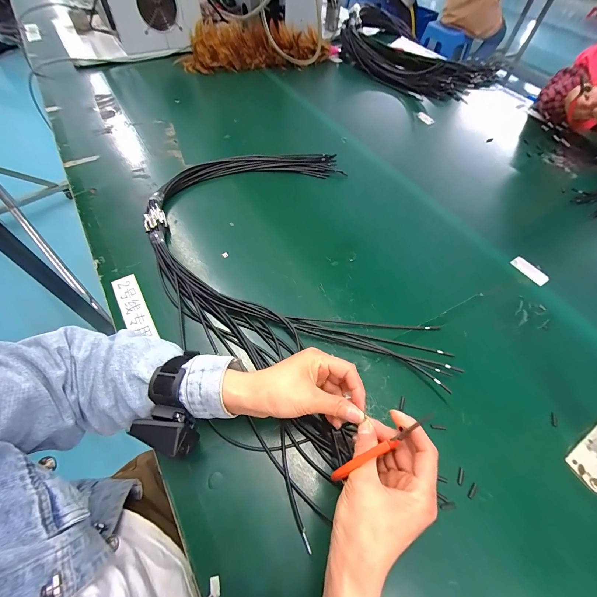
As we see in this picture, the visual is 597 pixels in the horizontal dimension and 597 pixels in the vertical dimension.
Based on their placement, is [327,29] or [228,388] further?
[327,29]

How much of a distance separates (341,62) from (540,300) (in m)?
1.020

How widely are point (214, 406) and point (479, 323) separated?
39.4 centimetres

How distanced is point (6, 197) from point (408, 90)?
182.3 centimetres

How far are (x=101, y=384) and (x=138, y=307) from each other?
150 millimetres

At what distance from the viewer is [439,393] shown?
365 millimetres

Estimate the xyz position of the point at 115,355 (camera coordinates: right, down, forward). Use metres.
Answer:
(-0.191, 0.060, 0.297)

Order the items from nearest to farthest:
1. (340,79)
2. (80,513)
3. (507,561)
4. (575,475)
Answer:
(80,513) < (507,561) < (575,475) < (340,79)

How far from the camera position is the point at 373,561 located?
0.199 metres

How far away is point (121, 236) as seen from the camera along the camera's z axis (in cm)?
50.3

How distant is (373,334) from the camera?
412 mm

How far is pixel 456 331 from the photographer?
0.422 m

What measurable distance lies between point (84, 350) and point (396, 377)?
0.370 metres

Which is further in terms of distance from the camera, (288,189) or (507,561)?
(288,189)

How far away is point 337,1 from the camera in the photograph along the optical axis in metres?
1.072

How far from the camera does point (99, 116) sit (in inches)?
28.28

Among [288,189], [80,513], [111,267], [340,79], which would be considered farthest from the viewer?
[340,79]

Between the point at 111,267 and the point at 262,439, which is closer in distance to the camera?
the point at 262,439

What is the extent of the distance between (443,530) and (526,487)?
110 millimetres

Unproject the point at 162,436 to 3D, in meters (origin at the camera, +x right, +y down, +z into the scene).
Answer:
(-0.132, 0.134, 0.276)

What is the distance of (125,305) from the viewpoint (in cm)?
41.7

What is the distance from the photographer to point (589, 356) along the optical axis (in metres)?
0.414

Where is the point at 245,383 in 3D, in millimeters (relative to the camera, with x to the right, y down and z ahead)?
(-50, 81, 272)
